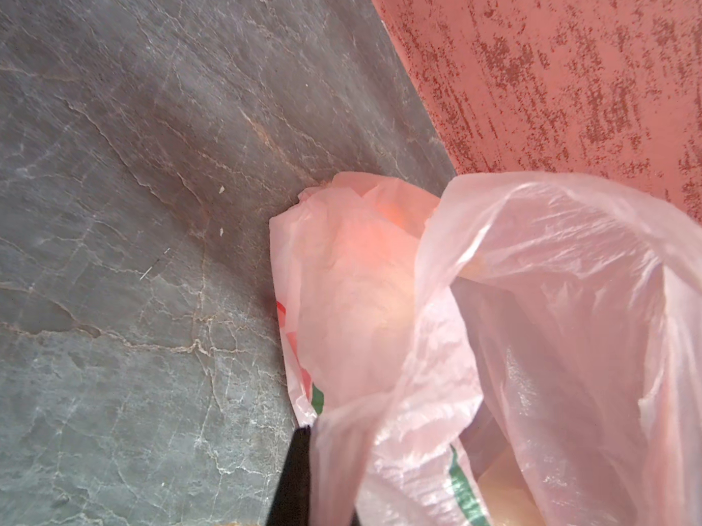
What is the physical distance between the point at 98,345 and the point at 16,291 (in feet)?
0.14

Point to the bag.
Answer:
[568,316]

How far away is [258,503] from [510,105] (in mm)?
546

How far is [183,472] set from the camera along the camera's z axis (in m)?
0.19

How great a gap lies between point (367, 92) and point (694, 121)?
1.321 feet

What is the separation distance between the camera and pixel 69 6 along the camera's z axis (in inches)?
6.82

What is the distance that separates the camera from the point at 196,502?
0.650 ft

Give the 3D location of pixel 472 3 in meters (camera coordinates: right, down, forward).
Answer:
(0.150, -0.307, 0.443)

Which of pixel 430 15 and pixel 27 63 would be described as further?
pixel 430 15

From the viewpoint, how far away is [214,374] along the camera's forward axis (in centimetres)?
21.6

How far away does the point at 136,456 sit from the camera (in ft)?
0.58

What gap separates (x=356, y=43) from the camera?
0.40 meters

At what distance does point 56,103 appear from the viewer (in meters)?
0.16

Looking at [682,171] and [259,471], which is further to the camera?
[682,171]

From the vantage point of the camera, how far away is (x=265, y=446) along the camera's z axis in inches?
9.41

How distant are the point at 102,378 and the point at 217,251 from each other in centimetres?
9.5

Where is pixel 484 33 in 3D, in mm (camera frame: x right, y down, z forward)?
(173, -281, 463)

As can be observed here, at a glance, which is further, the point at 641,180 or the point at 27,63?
the point at 641,180
